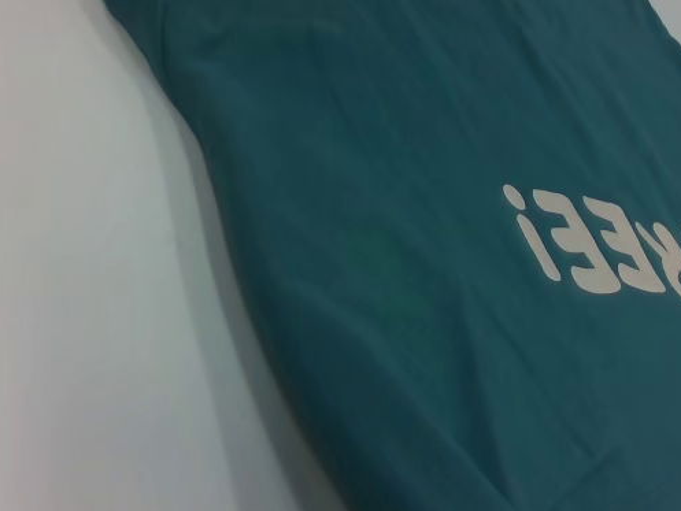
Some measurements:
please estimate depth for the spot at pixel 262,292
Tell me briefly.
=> Approximately 23.8cm.
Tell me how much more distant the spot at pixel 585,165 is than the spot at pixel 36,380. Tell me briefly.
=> Approximately 24.3cm.
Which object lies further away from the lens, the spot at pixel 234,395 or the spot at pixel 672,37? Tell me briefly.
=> The spot at pixel 672,37 lies farther out.
